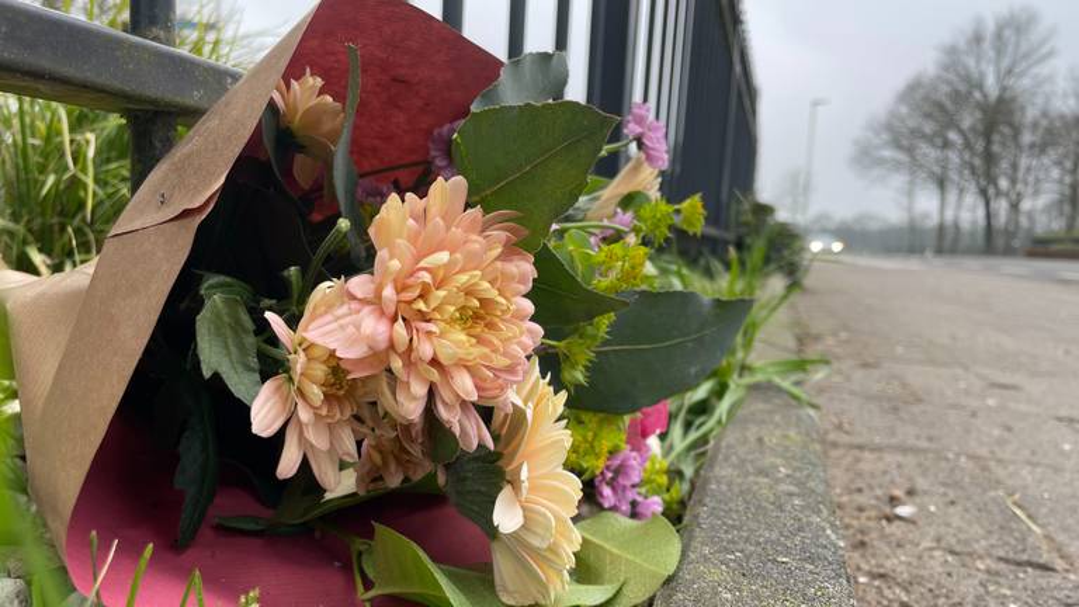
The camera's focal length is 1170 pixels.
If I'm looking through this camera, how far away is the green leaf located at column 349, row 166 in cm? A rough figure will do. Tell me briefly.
Depth: 39 centimeters.
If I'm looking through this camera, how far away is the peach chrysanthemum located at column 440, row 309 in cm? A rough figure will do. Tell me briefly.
Depth: 35 centimeters.
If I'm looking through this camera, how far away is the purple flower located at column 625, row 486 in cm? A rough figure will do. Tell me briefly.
Depth: 54 centimeters.
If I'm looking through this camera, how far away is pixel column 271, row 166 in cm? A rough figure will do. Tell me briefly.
Depth: 41 centimeters.
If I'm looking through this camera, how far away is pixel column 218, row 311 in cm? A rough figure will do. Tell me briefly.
Depth: 35 centimeters.
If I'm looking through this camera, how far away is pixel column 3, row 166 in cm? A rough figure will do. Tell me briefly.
Depth: 70 centimeters.
